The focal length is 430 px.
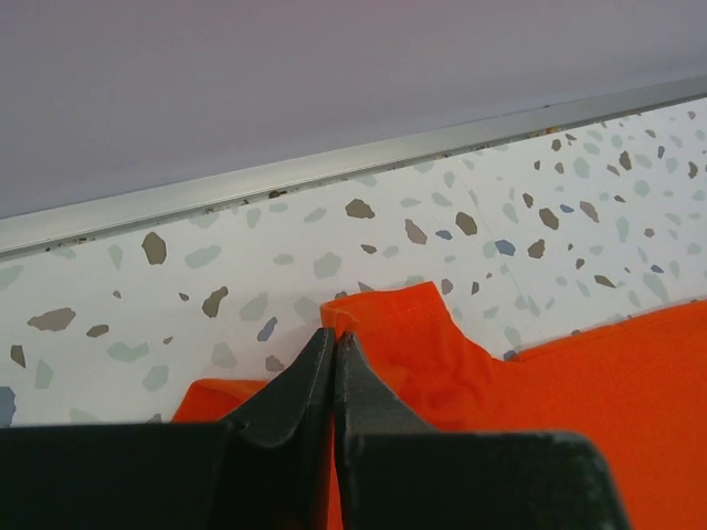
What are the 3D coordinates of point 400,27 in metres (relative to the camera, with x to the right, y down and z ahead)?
(0.020, -0.122, 0.217)

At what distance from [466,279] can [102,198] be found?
231 mm

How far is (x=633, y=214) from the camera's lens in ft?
1.14

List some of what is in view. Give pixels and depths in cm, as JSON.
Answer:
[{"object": "metal rail", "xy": [331, 166], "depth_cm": 29.6}]

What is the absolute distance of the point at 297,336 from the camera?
9.78 inches

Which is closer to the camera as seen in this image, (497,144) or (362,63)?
(362,63)

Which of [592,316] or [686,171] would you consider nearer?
[592,316]

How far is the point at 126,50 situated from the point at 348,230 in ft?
0.50

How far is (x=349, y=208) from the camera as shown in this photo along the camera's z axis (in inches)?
11.30

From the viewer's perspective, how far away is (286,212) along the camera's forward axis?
10.83 inches

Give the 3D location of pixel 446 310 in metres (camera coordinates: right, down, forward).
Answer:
(0.053, 0.026, 0.267)

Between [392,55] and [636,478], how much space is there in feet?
0.95

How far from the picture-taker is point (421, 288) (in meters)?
0.27

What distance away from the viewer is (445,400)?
0.25 meters

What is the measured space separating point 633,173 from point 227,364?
35.9cm

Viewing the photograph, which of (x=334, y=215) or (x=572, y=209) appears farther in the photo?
(x=572, y=209)

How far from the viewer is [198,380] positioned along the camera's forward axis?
8.94 inches

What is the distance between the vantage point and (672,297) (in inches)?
12.81
